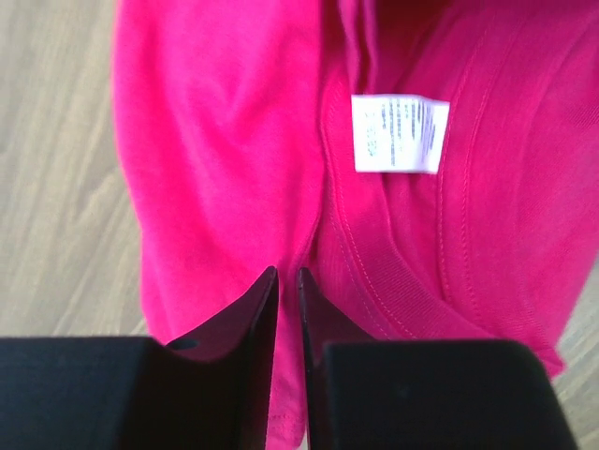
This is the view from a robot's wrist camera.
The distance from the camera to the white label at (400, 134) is 11.9cm.
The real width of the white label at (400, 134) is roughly 2.4cm.
